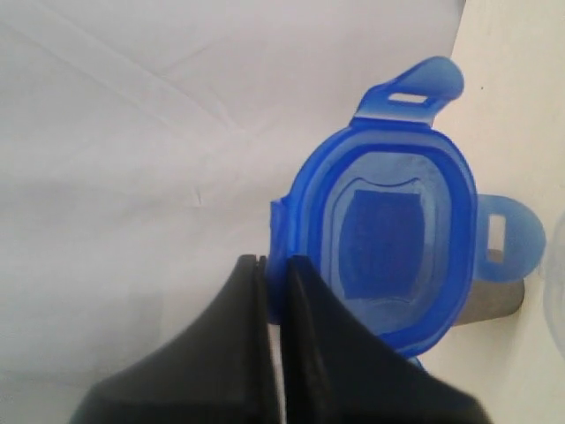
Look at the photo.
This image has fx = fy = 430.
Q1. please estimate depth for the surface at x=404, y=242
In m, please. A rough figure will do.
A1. Maybe 0.17 m.

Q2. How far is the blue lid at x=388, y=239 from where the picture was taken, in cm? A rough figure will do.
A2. Roughly 17 cm.

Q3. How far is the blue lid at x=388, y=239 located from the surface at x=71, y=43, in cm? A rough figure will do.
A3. Just about 34 cm.

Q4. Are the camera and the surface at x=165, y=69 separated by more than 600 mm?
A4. no

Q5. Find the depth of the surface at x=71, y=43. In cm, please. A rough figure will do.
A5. The depth is 38 cm.

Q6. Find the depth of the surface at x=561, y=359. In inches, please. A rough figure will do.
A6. Approximately 14 in.

